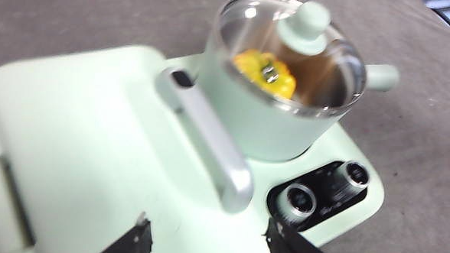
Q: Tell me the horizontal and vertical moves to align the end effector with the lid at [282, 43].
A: Right: 67 millimeters, up: 47 millimeters.
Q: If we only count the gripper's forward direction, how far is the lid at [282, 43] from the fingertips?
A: 236 millimeters.
